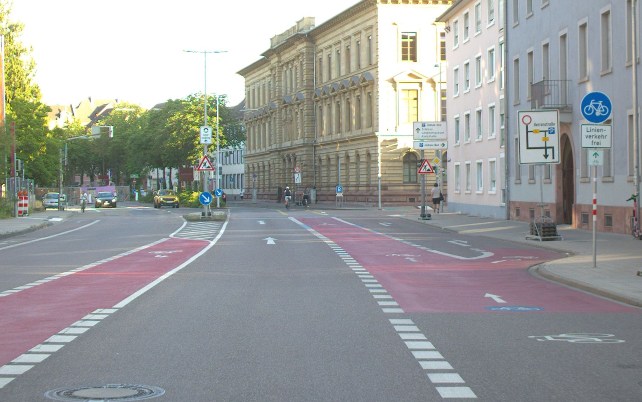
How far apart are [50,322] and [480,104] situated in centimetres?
5309

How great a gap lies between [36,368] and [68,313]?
4840 mm

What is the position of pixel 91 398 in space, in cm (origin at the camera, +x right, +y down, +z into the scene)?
(-164, 140, 892)

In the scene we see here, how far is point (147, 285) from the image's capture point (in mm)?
19091

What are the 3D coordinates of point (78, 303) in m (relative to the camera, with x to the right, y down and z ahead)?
(-3.22, 1.34, 16.56)

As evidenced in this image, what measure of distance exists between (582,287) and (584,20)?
26.1 meters

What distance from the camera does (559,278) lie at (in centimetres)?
2150

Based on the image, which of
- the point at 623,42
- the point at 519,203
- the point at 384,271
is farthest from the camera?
the point at 519,203

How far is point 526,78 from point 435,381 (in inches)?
1814

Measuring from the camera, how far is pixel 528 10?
2144 inches

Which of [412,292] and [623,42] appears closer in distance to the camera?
[412,292]

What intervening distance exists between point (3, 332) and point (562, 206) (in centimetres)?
3664

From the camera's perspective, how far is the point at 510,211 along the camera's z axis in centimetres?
5823

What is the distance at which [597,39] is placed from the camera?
42.9m

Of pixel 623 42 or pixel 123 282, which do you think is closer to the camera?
pixel 123 282

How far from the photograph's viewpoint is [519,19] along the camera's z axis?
5581 cm

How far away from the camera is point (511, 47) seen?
190 feet

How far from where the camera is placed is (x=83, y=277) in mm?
21789

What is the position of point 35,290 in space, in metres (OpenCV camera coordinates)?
(-4.39, 1.37, 19.22)

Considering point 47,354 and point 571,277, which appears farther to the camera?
point 571,277

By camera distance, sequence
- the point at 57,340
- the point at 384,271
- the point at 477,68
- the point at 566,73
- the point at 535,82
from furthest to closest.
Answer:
1. the point at 477,68
2. the point at 535,82
3. the point at 566,73
4. the point at 384,271
5. the point at 57,340

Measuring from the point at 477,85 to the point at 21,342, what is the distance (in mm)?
56323

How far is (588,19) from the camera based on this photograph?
143 ft
